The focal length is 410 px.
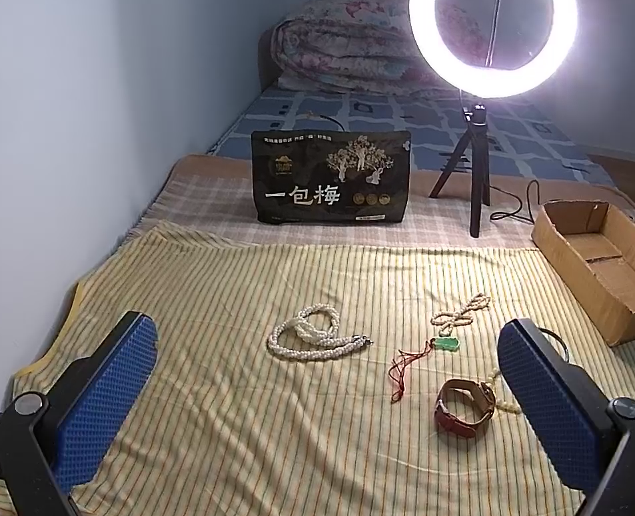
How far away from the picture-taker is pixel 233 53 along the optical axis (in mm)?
984

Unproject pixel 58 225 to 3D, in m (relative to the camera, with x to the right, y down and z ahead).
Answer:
(-0.322, -0.031, 0.437)

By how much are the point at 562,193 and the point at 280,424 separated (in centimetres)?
71.6

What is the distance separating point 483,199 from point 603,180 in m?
0.428

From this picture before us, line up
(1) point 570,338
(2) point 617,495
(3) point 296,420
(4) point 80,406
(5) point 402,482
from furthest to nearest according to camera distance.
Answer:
(1) point 570,338 > (3) point 296,420 > (5) point 402,482 > (4) point 80,406 > (2) point 617,495

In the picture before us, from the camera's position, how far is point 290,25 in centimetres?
115.0

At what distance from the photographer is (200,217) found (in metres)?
0.640

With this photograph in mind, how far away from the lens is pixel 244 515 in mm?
293

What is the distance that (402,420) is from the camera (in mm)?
373

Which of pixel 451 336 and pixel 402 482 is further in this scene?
pixel 451 336

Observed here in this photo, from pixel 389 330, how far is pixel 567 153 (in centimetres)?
87.7

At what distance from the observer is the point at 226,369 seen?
1.369 ft

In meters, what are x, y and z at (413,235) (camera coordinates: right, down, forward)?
(0.147, -0.034, 0.620)

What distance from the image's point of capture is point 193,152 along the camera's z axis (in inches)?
32.97

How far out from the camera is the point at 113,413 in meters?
0.086

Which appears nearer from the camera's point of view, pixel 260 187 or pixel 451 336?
pixel 451 336

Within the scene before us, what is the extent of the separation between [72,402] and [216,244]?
0.522 meters

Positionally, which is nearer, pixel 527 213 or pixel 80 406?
pixel 80 406

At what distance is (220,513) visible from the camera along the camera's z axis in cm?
29.4

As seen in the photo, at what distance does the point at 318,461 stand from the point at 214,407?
0.114 meters

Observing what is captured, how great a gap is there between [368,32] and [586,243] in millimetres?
944

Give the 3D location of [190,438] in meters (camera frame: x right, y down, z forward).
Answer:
(-0.119, 0.173, 0.350)

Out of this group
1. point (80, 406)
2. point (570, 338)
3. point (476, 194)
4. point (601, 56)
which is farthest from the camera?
point (601, 56)
